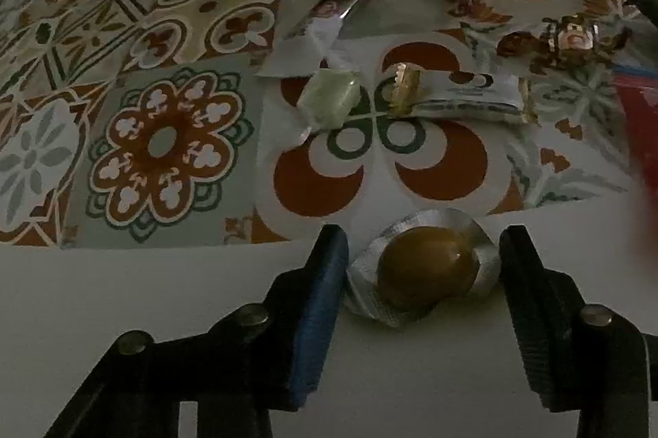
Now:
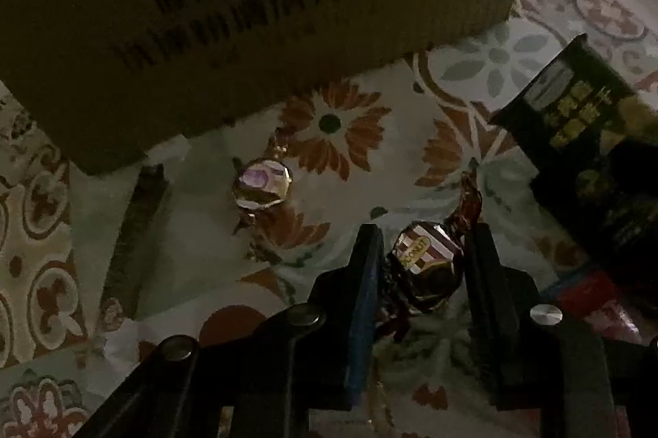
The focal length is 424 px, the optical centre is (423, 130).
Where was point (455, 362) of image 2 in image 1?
[592, 113]
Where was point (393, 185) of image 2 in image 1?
[561, 11]
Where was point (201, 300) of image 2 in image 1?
[398, 34]
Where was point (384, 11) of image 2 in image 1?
out of view
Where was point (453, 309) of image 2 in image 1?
[593, 83]
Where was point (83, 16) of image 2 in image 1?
out of view
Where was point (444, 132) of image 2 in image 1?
out of view
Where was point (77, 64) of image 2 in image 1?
out of view
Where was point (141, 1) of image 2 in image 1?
out of view
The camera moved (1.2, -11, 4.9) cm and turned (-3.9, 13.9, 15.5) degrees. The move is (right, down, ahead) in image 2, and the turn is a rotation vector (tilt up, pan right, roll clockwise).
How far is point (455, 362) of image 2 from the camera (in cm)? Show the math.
In image 1: (592, 113)
Lens distortion: too large to triangulate
Depth ≈ 12.7 cm
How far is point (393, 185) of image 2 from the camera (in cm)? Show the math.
In image 1: (561, 11)
Lens distortion: too large to triangulate
Depth ≈ 16.6 cm
